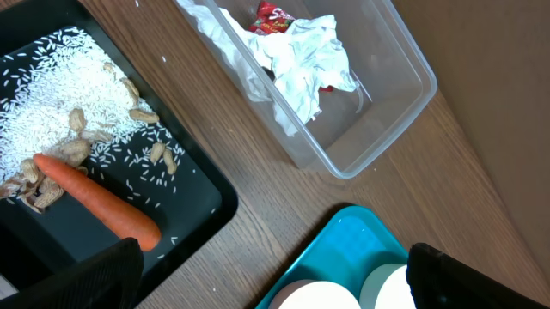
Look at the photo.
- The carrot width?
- 2.4 centimeters, roughly.
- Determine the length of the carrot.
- around 13.4 centimeters
